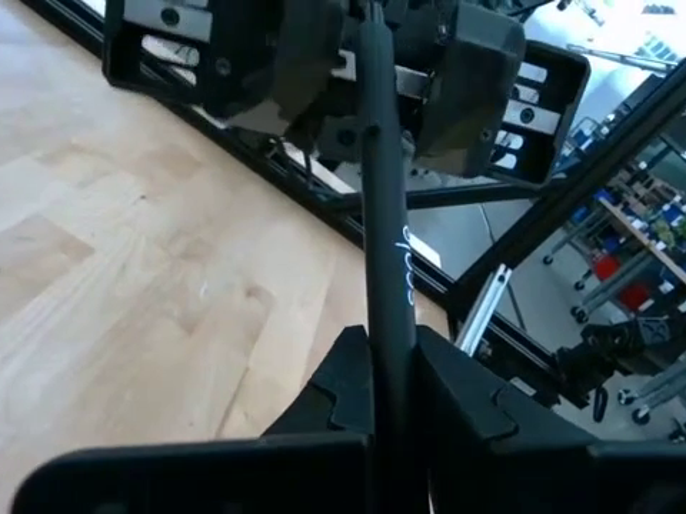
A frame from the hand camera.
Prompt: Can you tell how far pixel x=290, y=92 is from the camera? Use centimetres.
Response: ~13.8 cm.

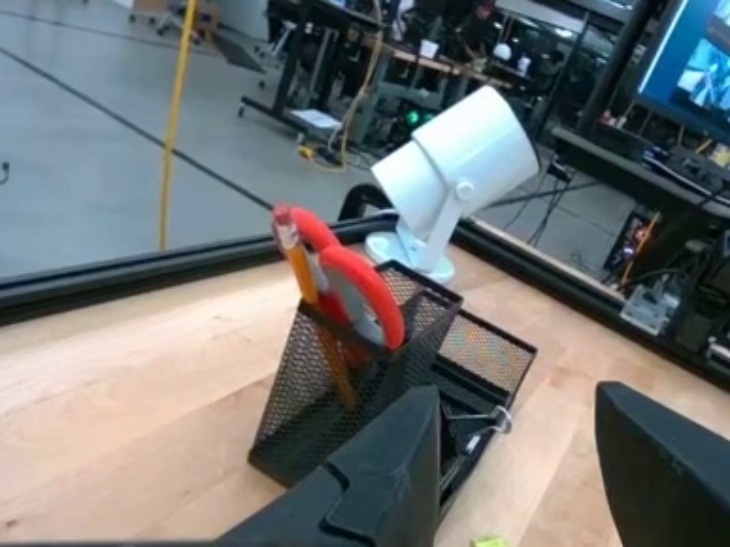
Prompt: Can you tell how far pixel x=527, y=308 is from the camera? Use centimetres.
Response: ~66.1 cm.

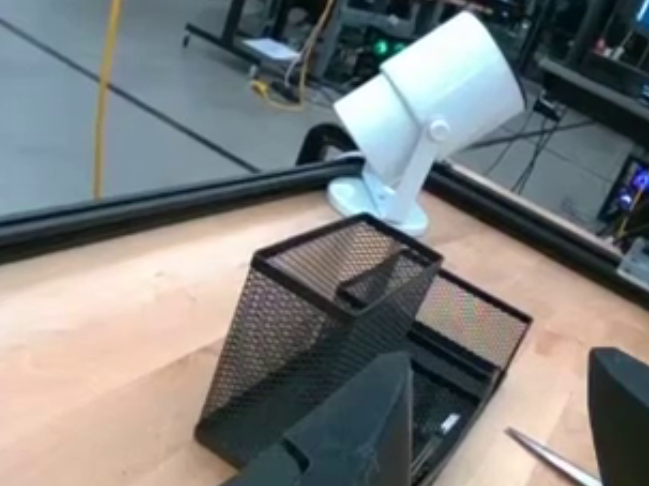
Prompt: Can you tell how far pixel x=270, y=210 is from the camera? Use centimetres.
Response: ~58.5 cm.

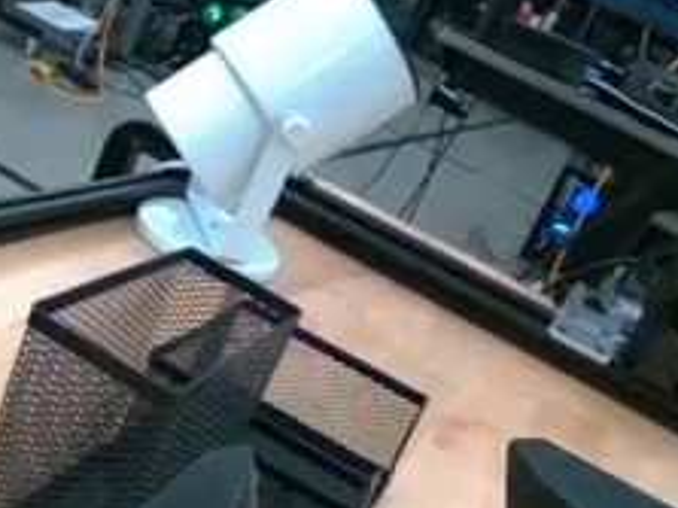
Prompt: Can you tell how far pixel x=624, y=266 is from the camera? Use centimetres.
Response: ~79.1 cm.

